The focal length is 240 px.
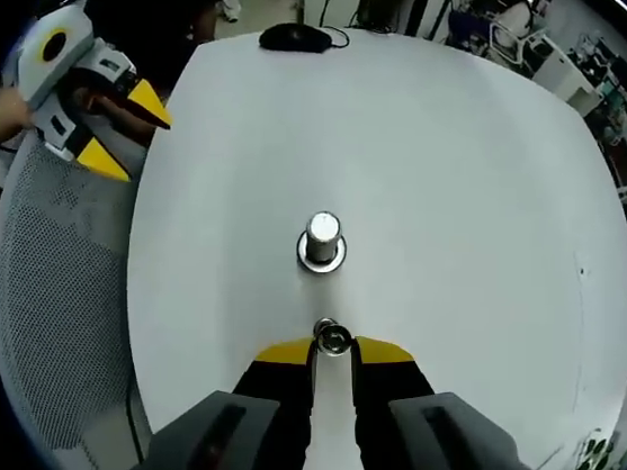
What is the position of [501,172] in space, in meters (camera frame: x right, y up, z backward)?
(0.238, 0.080, -0.224)

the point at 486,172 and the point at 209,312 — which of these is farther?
the point at 486,172

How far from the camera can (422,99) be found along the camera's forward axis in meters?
0.25

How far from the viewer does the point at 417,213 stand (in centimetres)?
20.3

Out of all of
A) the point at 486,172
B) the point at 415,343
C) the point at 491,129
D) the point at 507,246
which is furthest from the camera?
the point at 491,129

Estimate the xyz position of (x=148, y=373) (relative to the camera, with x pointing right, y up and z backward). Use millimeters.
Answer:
(-157, -129, -153)

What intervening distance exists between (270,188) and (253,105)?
11.8 cm

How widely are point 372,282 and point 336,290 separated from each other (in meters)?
0.03

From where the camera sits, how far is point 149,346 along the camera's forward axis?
0.16 metres

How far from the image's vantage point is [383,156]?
220mm

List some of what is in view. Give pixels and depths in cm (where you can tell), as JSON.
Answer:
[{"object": "washer", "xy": [334, 342], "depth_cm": 12.1}, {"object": "mesh chair", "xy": [56, 304]}]

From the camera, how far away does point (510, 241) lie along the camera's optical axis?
0.20m

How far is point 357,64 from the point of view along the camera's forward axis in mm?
271

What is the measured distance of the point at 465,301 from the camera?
179 millimetres

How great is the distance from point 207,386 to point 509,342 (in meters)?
0.29

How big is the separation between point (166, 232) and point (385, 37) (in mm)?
465

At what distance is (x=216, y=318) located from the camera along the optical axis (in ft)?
0.57

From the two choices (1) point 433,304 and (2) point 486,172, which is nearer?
(1) point 433,304
